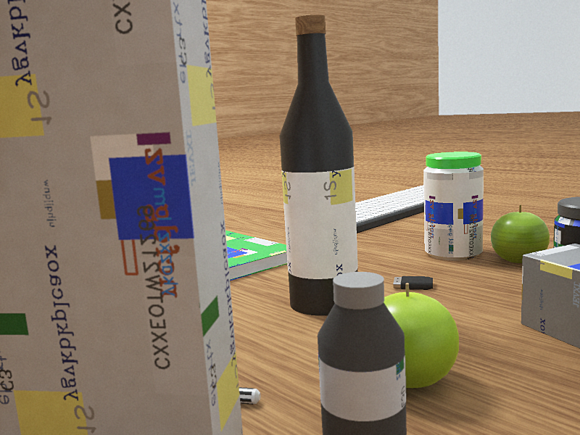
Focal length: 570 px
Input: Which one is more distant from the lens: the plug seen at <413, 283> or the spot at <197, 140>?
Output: The plug seen at <413, 283>.
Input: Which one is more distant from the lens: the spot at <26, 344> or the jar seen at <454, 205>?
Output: The jar seen at <454, 205>.
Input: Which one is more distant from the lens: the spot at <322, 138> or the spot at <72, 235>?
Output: The spot at <322, 138>.
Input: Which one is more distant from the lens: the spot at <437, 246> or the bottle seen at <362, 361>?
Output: The spot at <437, 246>.
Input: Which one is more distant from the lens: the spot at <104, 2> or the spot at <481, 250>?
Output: The spot at <481, 250>.
